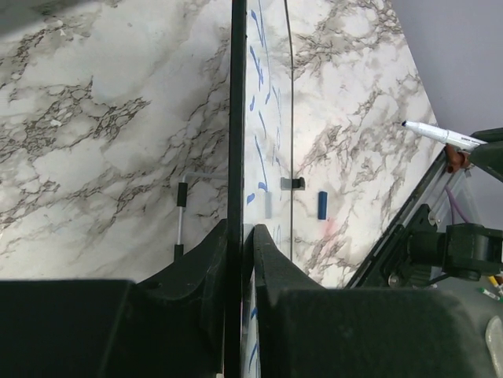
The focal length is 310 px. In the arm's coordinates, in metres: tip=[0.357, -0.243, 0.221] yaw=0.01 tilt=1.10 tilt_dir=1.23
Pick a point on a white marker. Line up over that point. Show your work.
White marker: at (448, 137)
Spot straight below the gripper: (138, 230)
Error right in the image ~ 0.147 m
Error up in the image ~ 0.063 m
Image right, in the arm's axes = (cos(yaw), sin(yaw)) = (cos(0.01), sin(0.01)) = (1.000, 0.010)
Image up, in the arm's axes = (-sin(yaw), cos(yaw)) = (-0.010, 1.000)
Move = error right * image right + error up * image up = 0.147 * (1.000, 0.010) + 0.063 * (-0.010, 1.000) = (0.146, 0.064) m
New position = tip + move = (0.357, -0.243) + (0.146, 0.064) = (0.503, -0.179) m
Length of the move = sqrt(0.146**2 + 0.064**2) = 0.159 m
Lined up to begin with (within 0.02 m)? 0.159 >= 0.02, so no
